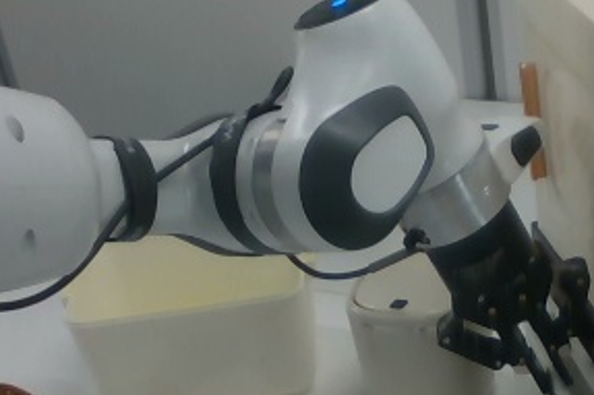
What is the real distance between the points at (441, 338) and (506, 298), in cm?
6.0
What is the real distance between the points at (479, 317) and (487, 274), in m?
0.06
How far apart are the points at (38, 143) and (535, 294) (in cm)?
43.6
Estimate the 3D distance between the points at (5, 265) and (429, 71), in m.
0.33
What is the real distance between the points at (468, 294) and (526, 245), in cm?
5.6
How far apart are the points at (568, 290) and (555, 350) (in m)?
0.06
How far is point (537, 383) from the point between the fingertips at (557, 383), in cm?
2.0
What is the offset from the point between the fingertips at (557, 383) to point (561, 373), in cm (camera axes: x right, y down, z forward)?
0.2, -0.8, -2.0
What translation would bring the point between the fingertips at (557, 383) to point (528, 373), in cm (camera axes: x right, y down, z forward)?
-2.5, -0.8, -1.6
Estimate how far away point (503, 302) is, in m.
0.96
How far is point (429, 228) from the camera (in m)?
0.88
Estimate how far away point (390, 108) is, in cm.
79.5
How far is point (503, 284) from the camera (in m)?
0.92
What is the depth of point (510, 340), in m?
0.98
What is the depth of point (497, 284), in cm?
92.0
